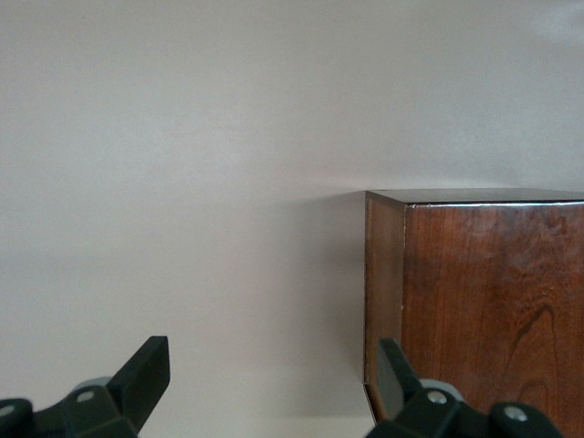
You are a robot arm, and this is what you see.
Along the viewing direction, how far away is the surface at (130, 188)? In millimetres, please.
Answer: 585
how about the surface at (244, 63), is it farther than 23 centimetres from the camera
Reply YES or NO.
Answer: YES.
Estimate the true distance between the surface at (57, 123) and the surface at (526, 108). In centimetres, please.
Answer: 76.1
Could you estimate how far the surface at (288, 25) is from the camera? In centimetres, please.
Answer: 54.9
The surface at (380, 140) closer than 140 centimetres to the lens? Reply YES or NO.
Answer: YES.
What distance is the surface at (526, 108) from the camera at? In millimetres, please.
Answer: 564
